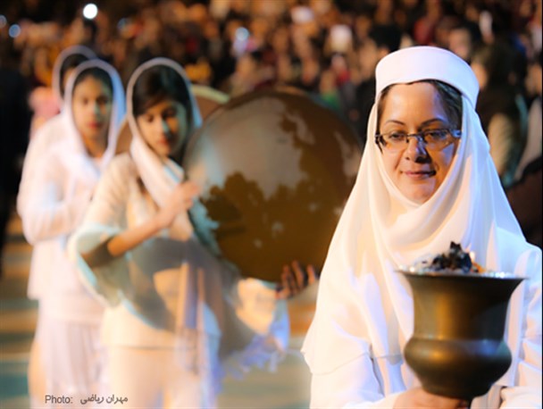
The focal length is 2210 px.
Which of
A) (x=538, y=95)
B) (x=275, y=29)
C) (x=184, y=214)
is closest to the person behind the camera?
(x=184, y=214)

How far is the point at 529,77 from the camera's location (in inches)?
533

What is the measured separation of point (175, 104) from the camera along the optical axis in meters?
10.0

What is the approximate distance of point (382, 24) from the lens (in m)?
14.3

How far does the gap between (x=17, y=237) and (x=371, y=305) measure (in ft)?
43.1

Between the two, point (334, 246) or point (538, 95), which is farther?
point (538, 95)

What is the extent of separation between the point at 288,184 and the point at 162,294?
2.98 feet

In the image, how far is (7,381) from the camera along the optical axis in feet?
32.4

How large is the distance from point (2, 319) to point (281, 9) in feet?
43.1

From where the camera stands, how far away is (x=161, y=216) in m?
9.75

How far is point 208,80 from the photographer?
18.8m

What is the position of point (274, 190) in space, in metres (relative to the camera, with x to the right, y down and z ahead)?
(0.01, -0.06, 9.16)

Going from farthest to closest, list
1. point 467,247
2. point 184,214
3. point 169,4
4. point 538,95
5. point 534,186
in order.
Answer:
point 169,4 > point 538,95 > point 184,214 > point 534,186 > point 467,247

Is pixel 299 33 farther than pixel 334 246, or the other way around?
pixel 299 33

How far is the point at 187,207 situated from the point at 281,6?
16.5 m

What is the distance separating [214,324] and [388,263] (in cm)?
483

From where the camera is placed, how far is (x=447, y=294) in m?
4.03

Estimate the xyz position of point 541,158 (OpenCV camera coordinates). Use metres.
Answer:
(1.00, -0.17, 8.19)

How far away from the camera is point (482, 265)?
4.77 m

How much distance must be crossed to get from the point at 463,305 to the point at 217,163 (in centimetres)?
536

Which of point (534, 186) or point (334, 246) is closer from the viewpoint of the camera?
point (334, 246)

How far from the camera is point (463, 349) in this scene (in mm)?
4010

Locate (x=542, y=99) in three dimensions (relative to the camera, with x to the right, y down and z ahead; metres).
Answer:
(1.43, -0.55, 11.69)
